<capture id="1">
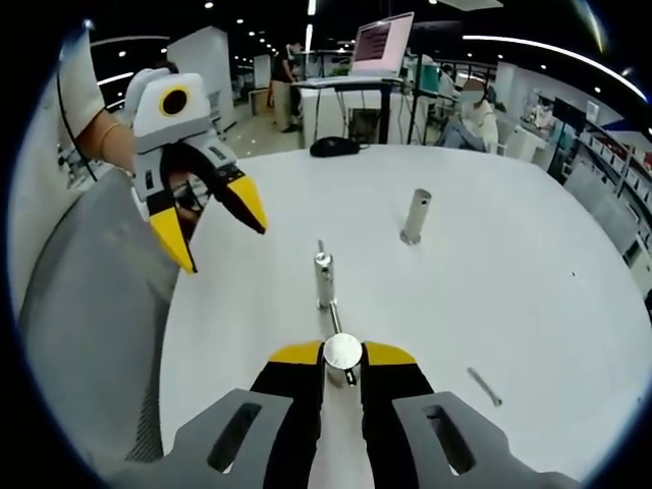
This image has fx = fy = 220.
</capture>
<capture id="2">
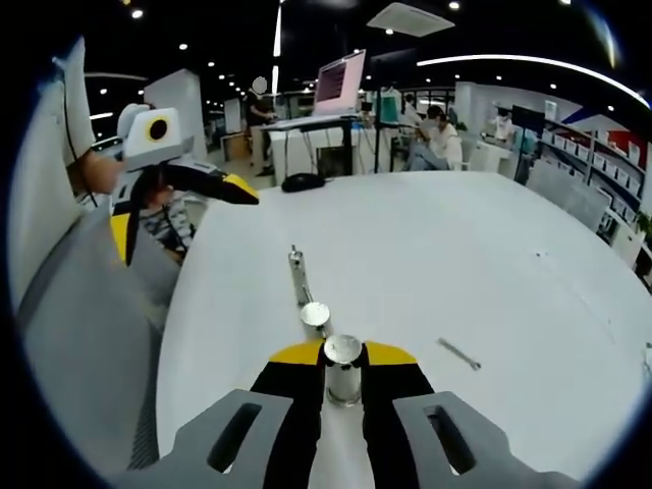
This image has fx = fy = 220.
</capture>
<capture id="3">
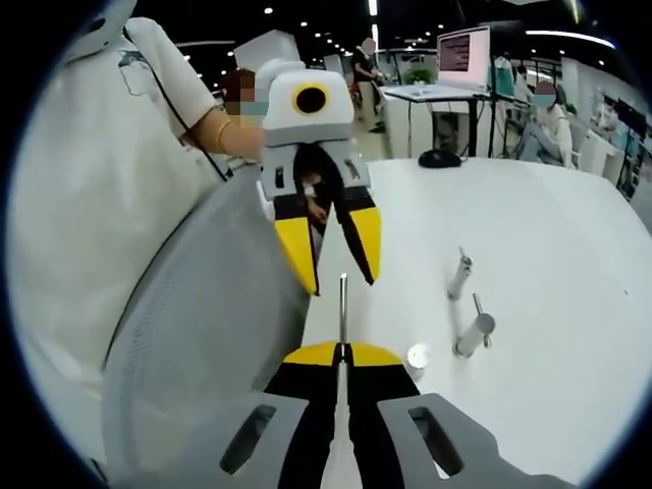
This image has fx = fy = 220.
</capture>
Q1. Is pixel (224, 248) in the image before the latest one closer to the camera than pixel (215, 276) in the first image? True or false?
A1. False

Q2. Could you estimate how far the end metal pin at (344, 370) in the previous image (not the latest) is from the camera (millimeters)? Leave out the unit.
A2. 102

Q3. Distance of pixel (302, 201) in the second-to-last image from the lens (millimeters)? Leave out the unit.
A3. 454

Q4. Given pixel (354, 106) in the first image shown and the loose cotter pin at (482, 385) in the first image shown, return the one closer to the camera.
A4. loose cotter pin at (482, 385) in the first image shown

